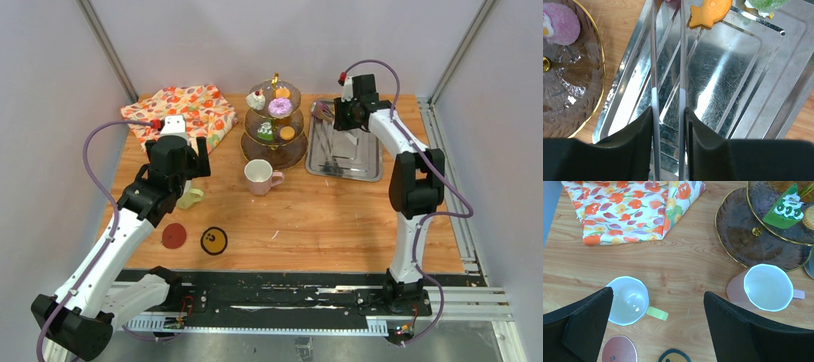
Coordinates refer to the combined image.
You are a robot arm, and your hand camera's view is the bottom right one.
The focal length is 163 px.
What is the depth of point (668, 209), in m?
0.404
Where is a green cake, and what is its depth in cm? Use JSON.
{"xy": [786, 207], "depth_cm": 26.6}
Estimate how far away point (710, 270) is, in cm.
39.8
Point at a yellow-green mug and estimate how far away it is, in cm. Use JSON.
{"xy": [628, 300], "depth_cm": 37.5}
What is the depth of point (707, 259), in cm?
40.5
